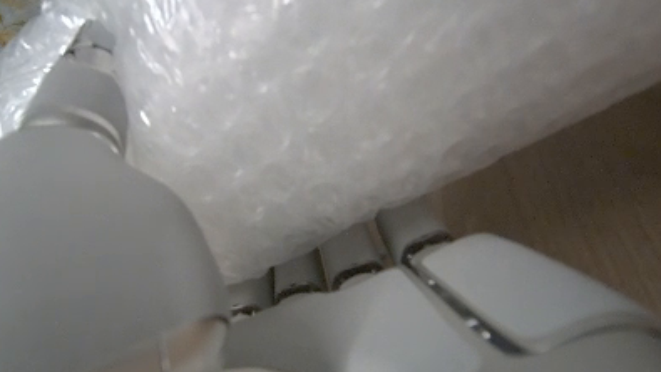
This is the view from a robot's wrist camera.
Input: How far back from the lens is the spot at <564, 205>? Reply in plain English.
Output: About 18.2 centimeters.
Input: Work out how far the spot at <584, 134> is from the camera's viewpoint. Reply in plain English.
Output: It's about 19.6 centimeters away.
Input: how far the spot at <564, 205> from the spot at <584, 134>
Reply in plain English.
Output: Around 3.4 centimeters.
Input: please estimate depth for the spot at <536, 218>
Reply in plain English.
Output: Maybe 18.9 centimeters.
